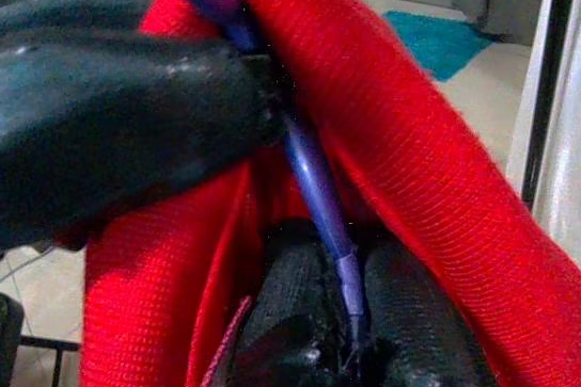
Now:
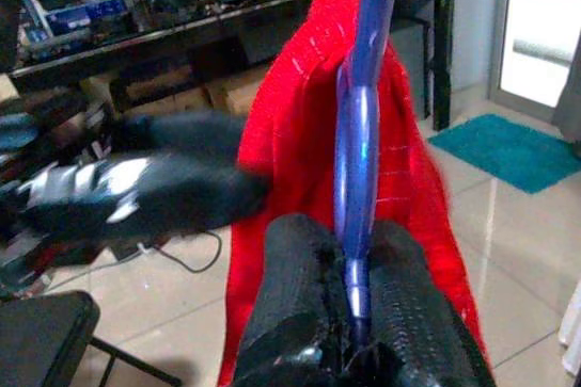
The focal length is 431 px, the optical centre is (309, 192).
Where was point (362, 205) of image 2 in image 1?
moved
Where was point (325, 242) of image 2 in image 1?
on the gripper
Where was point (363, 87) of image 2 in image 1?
moved
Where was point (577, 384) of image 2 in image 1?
hidden
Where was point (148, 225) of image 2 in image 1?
moved
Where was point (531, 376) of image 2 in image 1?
hidden
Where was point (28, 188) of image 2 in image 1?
out of view
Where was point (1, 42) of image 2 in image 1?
out of view
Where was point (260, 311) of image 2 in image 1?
on the gripper
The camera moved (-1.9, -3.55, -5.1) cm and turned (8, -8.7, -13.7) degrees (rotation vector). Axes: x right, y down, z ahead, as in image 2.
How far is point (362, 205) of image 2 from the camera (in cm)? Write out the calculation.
Match in image 1: it moved, so can't triangulate
Depth by eye ~ 7.8 cm
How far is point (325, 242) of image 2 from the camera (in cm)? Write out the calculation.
Match in image 1: it moves with the camera, so can't triangulate
Depth by eye ~ 8.0 cm
